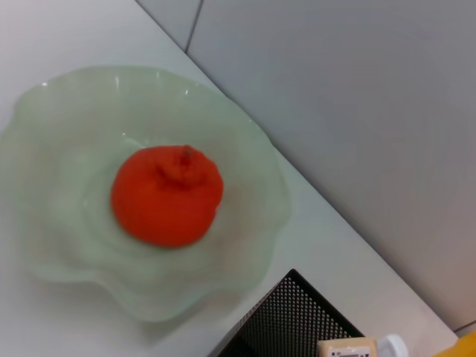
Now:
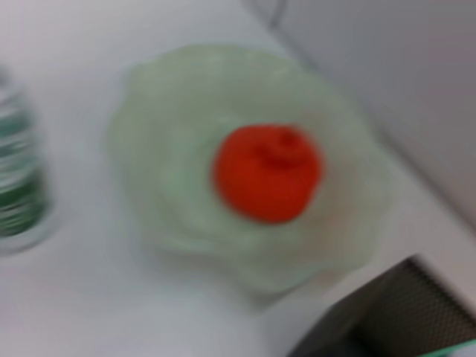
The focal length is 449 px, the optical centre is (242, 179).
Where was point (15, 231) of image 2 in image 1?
out of view
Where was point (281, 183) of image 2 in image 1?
[179, 205]
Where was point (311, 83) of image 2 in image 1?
[216, 106]
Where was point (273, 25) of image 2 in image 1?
[183, 50]
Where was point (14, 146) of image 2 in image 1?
out of view
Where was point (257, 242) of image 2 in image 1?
[156, 268]
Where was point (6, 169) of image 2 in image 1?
out of view
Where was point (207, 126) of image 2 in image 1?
[107, 148]
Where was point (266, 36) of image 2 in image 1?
[176, 60]
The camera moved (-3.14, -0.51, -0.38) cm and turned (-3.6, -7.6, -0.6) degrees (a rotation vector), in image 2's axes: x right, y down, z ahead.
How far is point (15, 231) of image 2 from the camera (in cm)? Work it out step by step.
Match in image 1: out of view, so can't triangulate
Estimated depth ≈ 27.2 cm
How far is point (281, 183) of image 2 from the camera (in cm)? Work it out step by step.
Match in image 1: (179, 205)
Lens distortion: small
With the camera's turn undone = (179, 205) rotated by (3.6, 7.6, 0.6) degrees = (239, 176)
Shift in x = 239 − 281 = -42 px
Pixels from centre = 239 − 242 = -3 px
Depth = (focal length × move right − pixels from centre × move ahead) / shift = (449 × (-3.14) − (-3) × (-0.38)) / (-42) = (-1409.86 − 1.14) / (-42) = -1411 / (-42) = 33.6 cm
